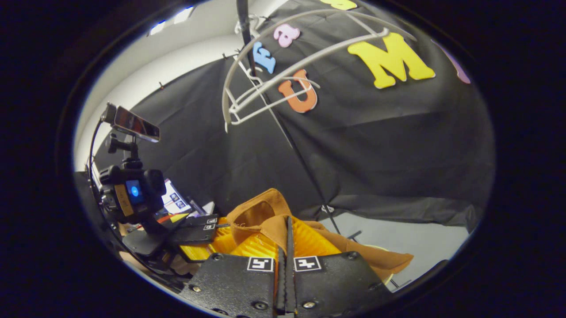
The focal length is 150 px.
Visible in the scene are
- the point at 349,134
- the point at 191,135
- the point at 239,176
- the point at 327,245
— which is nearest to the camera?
the point at 327,245

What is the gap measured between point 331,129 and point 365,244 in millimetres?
945

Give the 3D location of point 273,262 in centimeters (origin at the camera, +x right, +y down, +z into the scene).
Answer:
(-0.6, 6.3, 6.0)

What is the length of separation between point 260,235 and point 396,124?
2.434 feet

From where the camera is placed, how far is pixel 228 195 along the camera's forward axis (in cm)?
115.6

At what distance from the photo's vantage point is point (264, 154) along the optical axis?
1.082m

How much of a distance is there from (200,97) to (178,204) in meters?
0.977

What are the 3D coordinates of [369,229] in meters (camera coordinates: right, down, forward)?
(0.643, 0.576, 0.812)

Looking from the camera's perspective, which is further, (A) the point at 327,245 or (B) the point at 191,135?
(B) the point at 191,135

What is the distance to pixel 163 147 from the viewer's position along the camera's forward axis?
2.802 feet

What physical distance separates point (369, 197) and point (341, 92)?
0.852 meters

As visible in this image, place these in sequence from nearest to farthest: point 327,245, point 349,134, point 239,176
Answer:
point 327,245, point 349,134, point 239,176

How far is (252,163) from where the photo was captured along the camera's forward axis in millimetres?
1135

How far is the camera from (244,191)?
1215 mm

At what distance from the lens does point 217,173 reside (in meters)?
1.089

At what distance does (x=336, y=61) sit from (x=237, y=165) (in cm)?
109.4

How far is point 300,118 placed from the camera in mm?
911

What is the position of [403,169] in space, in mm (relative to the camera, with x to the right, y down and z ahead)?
(685, 45, 603)

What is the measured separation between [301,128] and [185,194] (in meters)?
1.135

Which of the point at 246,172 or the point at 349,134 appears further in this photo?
the point at 246,172

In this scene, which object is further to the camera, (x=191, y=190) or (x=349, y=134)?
(x=191, y=190)

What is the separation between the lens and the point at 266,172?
3.745 ft

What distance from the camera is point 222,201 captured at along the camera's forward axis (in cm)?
113.7
